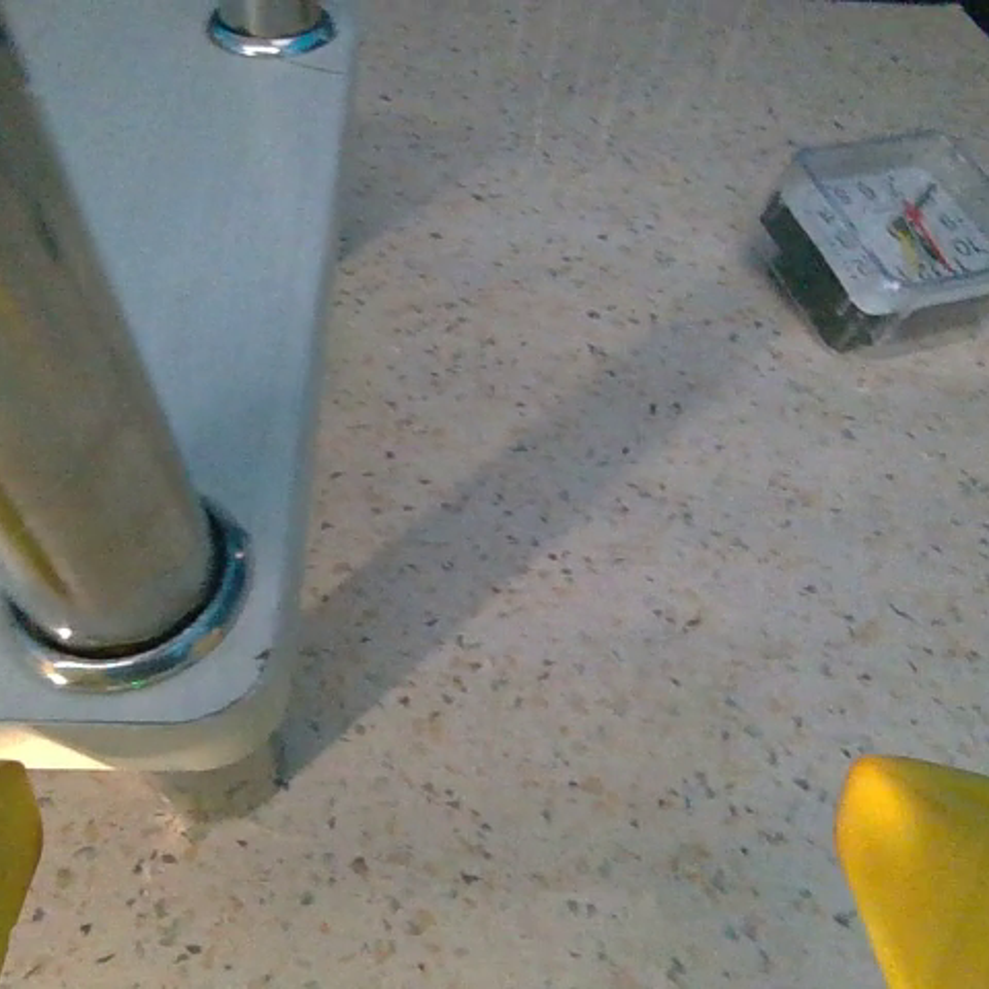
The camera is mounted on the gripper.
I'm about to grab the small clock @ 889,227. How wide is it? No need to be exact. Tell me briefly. Approximately 69 mm.
